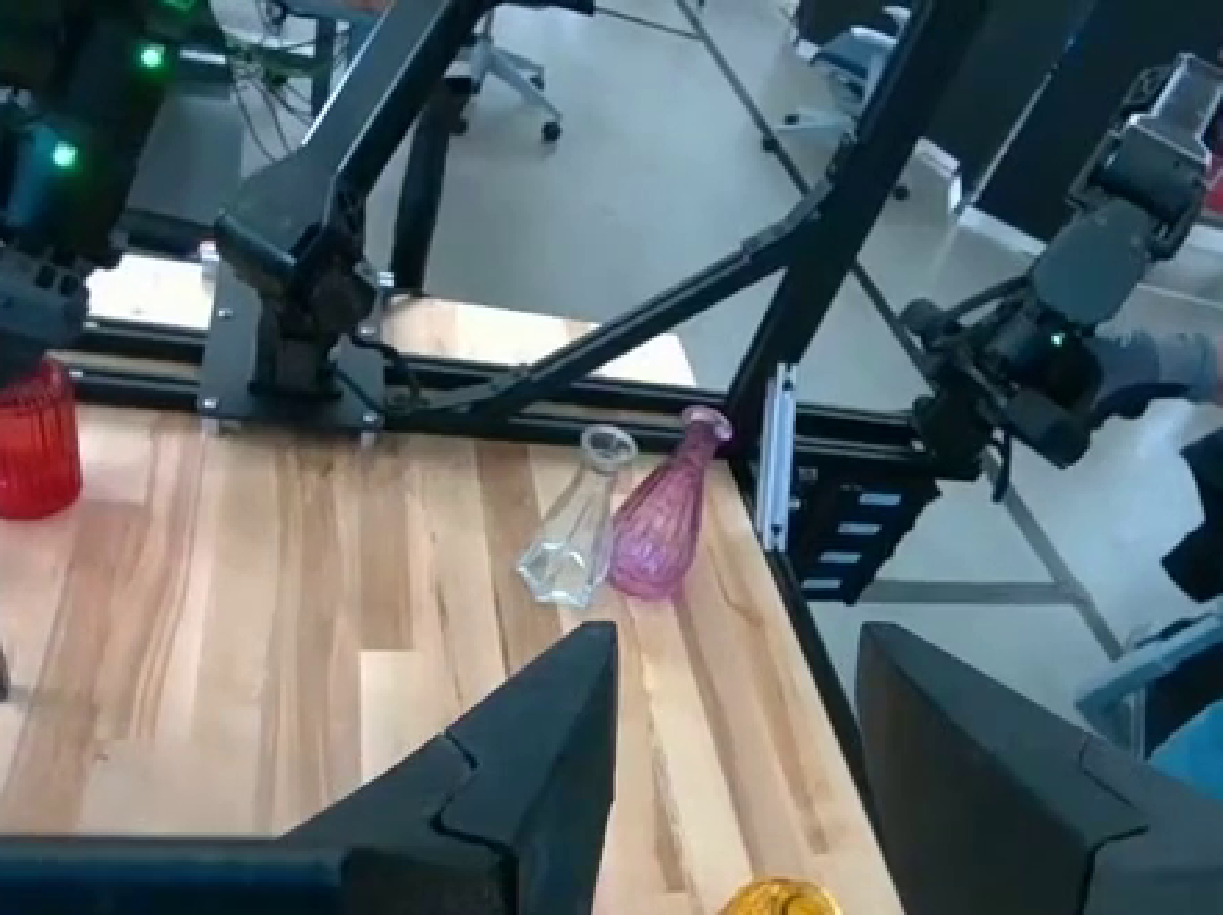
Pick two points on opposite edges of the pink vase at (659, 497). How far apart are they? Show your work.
Real span: about 4.9 cm
Edge pixels: (634, 490), (701, 510)
Span in pixels = sqrt((701 - 634)^2 + (510 - 490)^2) = 70 px
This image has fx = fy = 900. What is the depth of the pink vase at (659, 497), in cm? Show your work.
Depth = focal length * real span / span in pixels = 900 * 4.9 / 70 = 63.0 cm
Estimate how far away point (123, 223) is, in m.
1.339
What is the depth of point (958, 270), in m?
3.793
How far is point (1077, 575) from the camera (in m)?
2.456
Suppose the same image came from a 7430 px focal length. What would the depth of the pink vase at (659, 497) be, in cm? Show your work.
Depth = focal length * real span / span in pixels = 7430 * 4.9 / 70 = 520.1 cm
